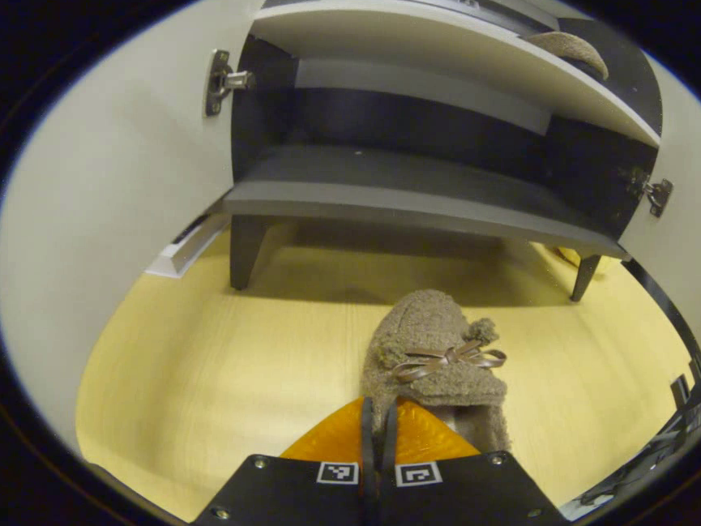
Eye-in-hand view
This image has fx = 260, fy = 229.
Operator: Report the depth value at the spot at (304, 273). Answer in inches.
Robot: Around 10.7 inches.
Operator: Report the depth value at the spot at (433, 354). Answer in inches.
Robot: Around 4.9 inches.
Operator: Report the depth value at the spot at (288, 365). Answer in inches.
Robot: Around 7.3 inches.
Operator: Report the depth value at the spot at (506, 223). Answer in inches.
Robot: Around 7.1 inches.
